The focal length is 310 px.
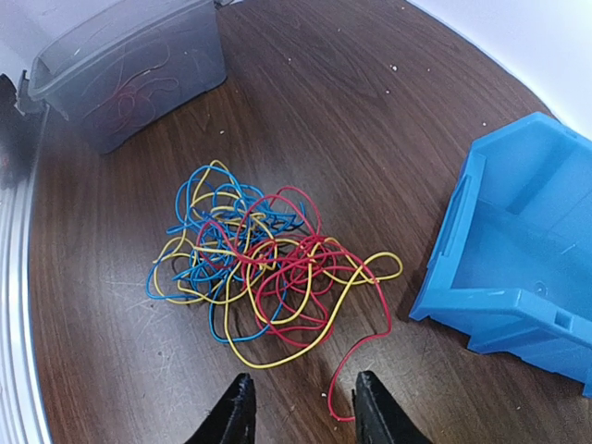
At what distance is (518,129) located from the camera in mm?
186

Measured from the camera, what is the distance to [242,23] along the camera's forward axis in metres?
0.461

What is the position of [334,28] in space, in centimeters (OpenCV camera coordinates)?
(5.3, -30.0, 42.7)

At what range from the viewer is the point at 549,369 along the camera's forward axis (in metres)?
0.178

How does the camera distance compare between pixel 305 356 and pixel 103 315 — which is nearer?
pixel 305 356

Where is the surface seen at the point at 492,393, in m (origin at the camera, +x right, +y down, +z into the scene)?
(0.151, 0.137, 0.189)

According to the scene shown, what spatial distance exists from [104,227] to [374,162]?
11.35 inches

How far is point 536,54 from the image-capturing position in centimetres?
32.1

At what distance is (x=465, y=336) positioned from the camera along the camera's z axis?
213mm

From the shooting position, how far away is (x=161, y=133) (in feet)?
1.135

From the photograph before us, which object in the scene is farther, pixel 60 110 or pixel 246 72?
pixel 246 72

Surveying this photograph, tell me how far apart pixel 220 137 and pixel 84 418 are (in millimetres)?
321

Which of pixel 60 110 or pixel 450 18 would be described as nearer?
pixel 60 110

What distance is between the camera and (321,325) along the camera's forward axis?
0.229m

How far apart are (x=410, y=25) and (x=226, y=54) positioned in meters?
0.300

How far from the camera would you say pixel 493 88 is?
343 millimetres

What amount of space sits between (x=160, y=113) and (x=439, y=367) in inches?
15.73
